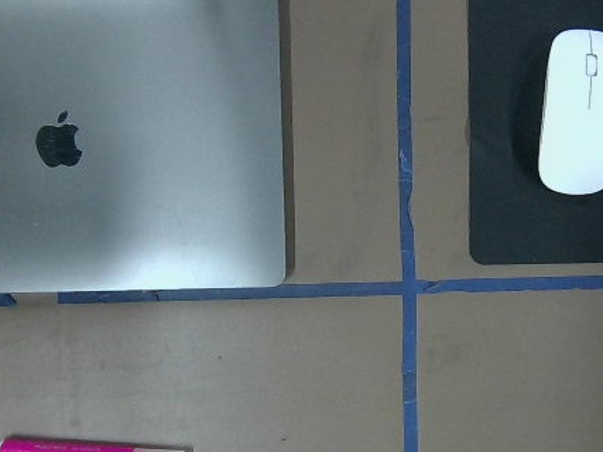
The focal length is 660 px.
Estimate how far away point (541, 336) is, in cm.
48.5
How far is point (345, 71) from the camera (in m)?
0.46
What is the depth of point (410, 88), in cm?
46.4
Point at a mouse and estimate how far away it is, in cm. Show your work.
Pixel: (588, 71)
Edge pixels: (577, 194), (593, 29)
Span in pixels = sqrt((593 - 577)^2 + (194 - 29)^2) = 166 px
Physical span ≈ 11.2 cm
Depth = focal length * physical span / span in pixels = 660 * 11.2 / 166 = 44.5 cm
